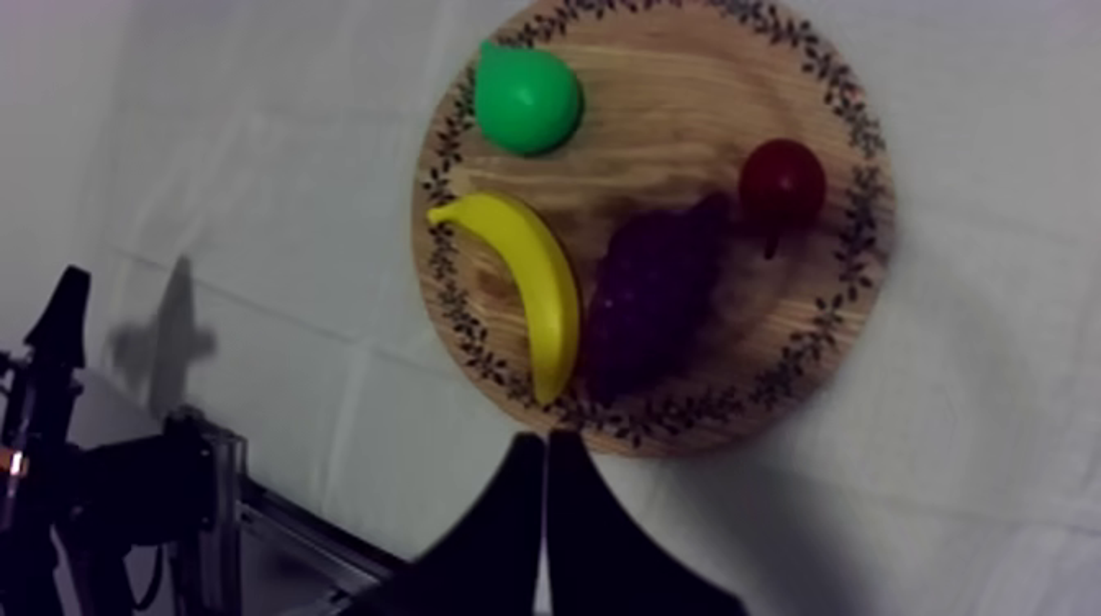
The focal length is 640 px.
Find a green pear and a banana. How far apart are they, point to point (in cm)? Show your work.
Green pear: at (528, 97), depth ≈ 35.1 cm
Banana: at (521, 282), depth ≈ 36.6 cm
Difference across the image ≈ 10.6 cm
Depth difference = 36.6 - 35.1 = 1.5 cm
Distance = sqrt(difference across the image^2 + depth difference^2) = sqrt(10.6^2 + 1.5^2) = 10.7 cm
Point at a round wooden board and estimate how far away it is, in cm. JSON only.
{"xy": [656, 97], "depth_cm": 37.7}
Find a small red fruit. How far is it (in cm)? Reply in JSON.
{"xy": [783, 177], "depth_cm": 31.1}
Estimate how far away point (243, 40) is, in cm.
50.2
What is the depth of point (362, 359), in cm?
44.8
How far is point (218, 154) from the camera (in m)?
0.509
